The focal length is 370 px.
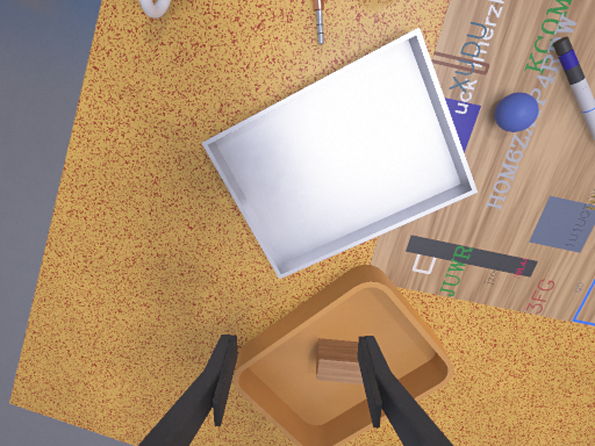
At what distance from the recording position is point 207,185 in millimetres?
414

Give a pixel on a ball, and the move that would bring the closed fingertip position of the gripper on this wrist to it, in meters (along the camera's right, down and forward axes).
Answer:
(516, 112), offset (0.205, -0.149, 0.208)

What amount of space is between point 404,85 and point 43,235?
1445 mm

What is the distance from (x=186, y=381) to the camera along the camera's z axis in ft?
1.658

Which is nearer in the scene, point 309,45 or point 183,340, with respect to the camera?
point 309,45

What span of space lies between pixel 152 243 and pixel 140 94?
0.548 feet

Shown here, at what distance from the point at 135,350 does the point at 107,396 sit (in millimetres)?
94

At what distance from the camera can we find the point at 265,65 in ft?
1.219

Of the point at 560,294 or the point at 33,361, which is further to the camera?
the point at 33,361

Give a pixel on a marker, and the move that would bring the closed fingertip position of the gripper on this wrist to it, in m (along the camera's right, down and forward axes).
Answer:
[576, 80], offset (0.270, -0.183, 0.220)

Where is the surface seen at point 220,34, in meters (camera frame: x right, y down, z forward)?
(-0.076, -0.186, 0.363)

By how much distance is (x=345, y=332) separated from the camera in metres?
0.468

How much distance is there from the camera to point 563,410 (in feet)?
1.653

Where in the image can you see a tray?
(345,158)

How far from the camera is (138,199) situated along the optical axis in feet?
1.383

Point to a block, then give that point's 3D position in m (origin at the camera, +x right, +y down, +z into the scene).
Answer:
(337, 361), at (0.047, 0.163, 0.434)

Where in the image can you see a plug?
(318, 9)

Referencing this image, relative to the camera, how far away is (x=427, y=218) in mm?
419

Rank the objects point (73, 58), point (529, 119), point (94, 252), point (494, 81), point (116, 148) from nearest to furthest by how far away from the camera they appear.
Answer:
point (529, 119), point (494, 81), point (116, 148), point (94, 252), point (73, 58)

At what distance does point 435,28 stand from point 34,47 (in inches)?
50.70

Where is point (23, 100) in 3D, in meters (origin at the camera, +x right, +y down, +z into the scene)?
(-0.890, -0.399, 1.201)

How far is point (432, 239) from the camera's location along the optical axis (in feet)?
1.401
